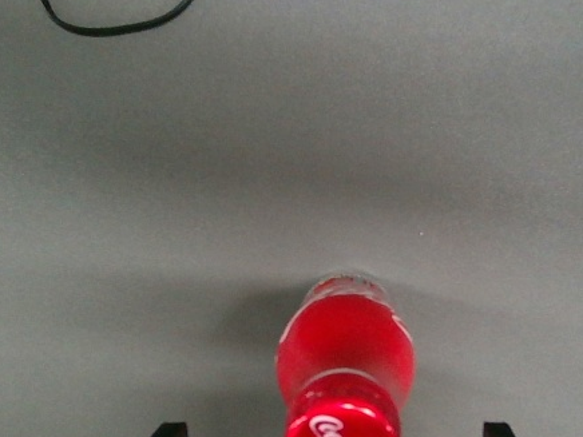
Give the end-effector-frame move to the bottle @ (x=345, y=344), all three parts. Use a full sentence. For the tool tip to get to the bottle @ (x=345, y=344), move it 0.5 cm right, 3.0 cm up and 0.5 cm back.
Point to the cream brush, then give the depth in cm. I can't find the cream brush in this picture.
